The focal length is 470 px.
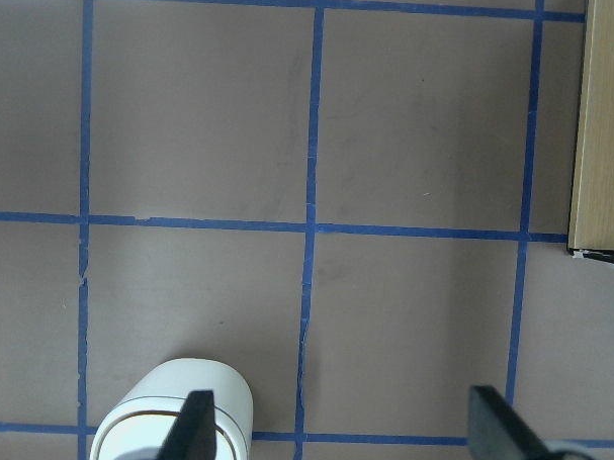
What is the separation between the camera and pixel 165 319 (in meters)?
0.516

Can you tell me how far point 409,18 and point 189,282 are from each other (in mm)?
367

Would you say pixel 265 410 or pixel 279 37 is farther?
pixel 265 410

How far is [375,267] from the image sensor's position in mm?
515

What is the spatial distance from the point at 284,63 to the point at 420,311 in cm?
30.7

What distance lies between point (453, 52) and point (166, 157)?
1.067 ft

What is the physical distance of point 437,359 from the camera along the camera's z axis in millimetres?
526

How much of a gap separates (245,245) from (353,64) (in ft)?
0.739

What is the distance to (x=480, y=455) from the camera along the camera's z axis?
13.7cm

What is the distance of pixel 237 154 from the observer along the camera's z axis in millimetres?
500

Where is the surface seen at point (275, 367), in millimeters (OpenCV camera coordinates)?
(-35, 154, 524)

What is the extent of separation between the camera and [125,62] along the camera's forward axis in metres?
0.488

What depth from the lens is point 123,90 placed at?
490 millimetres

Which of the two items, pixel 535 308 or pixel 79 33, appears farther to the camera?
pixel 535 308

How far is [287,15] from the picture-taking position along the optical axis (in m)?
0.489

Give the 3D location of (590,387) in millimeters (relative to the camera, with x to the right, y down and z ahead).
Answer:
(325, 181, 532)

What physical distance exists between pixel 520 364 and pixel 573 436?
10.9 centimetres

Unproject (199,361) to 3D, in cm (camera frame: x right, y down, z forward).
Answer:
(-11.7, 14.3, 50.9)

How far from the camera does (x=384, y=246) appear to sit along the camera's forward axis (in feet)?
1.683

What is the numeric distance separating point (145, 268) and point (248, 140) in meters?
0.179
